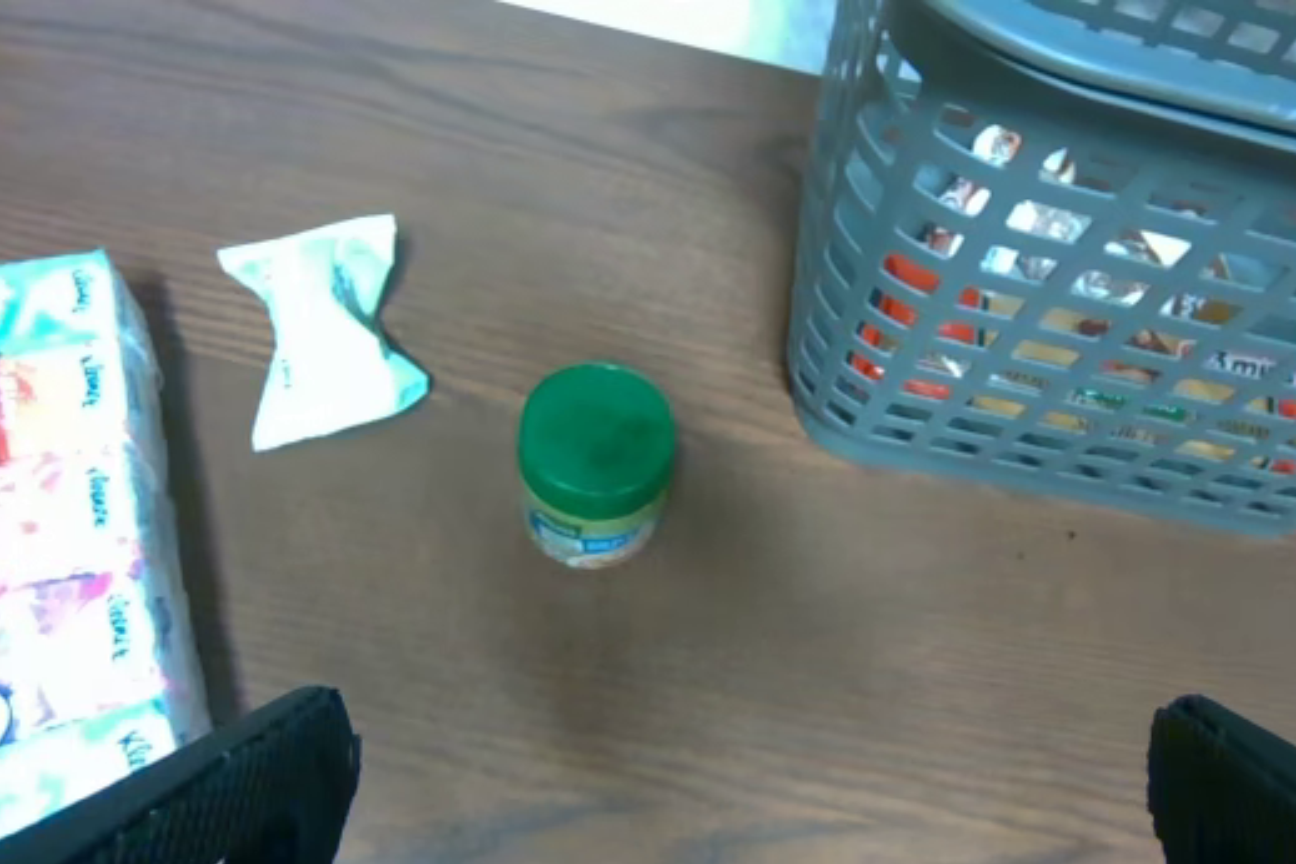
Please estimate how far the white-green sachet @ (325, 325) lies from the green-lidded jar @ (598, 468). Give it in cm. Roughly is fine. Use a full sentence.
Taking depth into account, the white-green sachet @ (325, 325) and the green-lidded jar @ (598, 468) are 16 cm apart.
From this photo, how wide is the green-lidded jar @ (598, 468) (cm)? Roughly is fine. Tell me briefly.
The green-lidded jar @ (598, 468) has a width of 6 cm.
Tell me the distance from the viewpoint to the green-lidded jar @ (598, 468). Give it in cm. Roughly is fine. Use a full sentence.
The green-lidded jar @ (598, 468) appears at a camera distance of 33 cm.
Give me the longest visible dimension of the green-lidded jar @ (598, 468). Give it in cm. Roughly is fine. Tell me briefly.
At its longest, the green-lidded jar @ (598, 468) measures roughly 10 cm.
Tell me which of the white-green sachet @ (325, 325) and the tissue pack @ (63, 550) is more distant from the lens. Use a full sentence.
Measured from the camera, the farther of the white-green sachet @ (325, 325) and the tissue pack @ (63, 550) is the white-green sachet.
